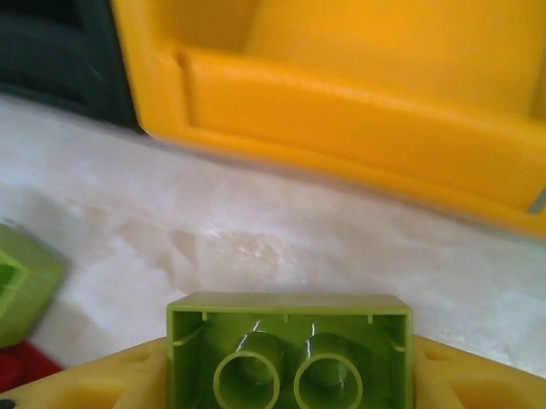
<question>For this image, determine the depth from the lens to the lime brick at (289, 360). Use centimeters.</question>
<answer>Somewhere near 8.5 centimeters.</answer>
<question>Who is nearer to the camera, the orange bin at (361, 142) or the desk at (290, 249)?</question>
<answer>The orange bin is in front.</answer>
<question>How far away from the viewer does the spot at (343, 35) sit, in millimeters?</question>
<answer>Its depth is about 136 millimeters.</answer>
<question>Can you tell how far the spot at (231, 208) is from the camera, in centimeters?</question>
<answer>Somewhere near 14.0 centimeters.</answer>
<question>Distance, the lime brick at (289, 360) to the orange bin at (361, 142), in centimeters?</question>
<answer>Just about 5.2 centimeters.</answer>
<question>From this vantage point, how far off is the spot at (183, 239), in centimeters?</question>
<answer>About 14.2 centimeters.</answer>
